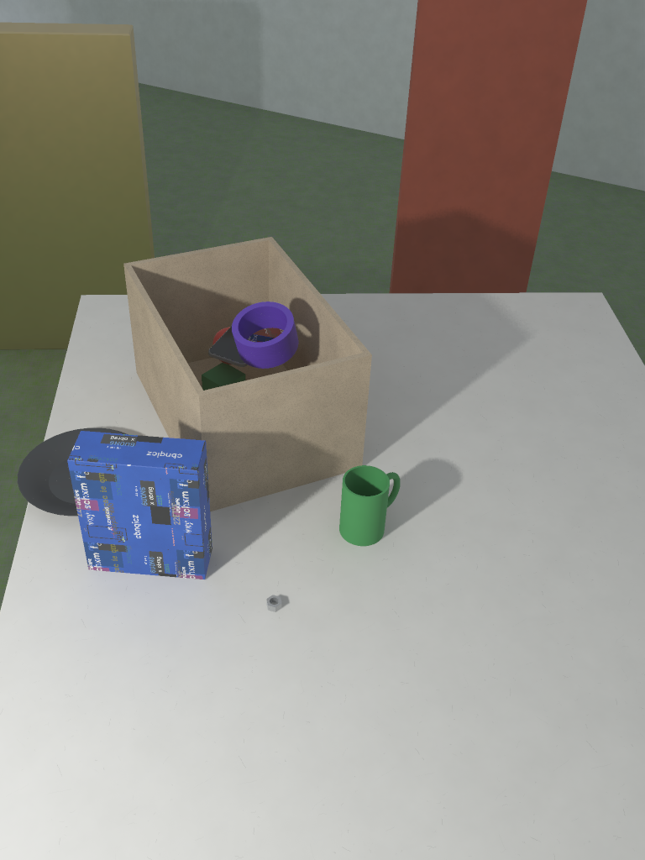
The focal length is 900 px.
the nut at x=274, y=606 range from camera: 4 ft
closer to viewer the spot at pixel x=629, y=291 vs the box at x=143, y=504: The box at x=143, y=504
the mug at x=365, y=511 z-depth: 4 ft
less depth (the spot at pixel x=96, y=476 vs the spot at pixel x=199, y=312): The spot at pixel x=96, y=476
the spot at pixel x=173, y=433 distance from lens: 5 ft
